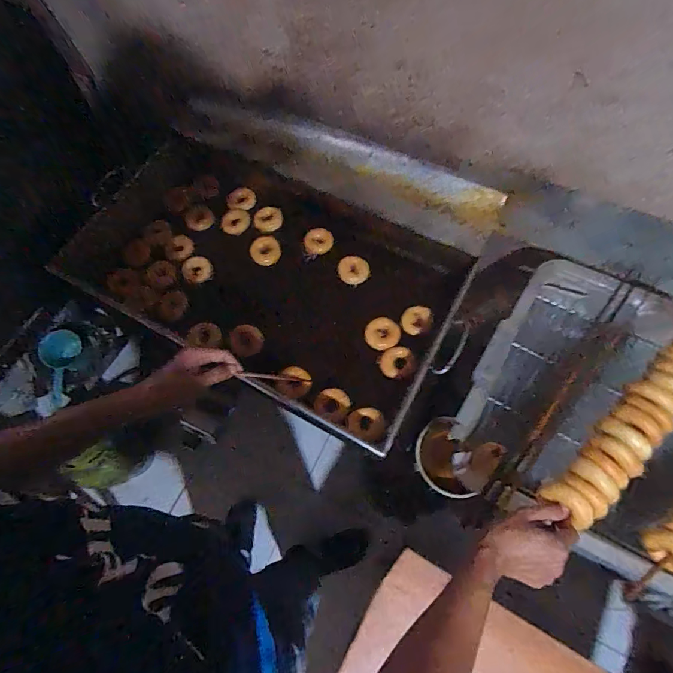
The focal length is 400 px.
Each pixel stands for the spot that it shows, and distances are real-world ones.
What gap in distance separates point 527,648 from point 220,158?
118.6cm

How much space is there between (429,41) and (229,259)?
0.623 m

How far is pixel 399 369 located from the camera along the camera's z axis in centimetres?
86.2

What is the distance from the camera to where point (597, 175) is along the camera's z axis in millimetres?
724

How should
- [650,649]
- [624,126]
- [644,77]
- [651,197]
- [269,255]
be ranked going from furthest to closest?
[650,649], [269,255], [651,197], [624,126], [644,77]

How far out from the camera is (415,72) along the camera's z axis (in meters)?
0.722

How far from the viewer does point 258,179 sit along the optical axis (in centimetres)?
101.2

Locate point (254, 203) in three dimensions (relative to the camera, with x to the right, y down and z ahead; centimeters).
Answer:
(-21.1, -34.3, 103.7)

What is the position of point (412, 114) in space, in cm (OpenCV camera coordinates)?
(14.9, -43.9, 78.9)

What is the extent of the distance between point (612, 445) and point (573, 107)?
1.764 feet

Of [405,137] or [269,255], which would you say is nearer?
[405,137]

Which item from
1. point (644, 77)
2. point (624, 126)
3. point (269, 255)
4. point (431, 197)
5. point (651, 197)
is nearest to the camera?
point (644, 77)

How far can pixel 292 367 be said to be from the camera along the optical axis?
35.24 inches

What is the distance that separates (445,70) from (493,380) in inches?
24.22

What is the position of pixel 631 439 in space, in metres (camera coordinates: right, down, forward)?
(0.422, 0.147, 0.575)

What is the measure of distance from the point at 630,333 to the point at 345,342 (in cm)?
59.2

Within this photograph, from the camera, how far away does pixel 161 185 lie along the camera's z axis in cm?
102.7

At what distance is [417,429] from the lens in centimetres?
107.4

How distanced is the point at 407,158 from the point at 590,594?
1.491 m

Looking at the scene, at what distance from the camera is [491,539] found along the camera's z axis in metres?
0.535

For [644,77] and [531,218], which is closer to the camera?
[644,77]

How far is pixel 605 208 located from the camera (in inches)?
30.03

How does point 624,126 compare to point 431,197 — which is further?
point 431,197
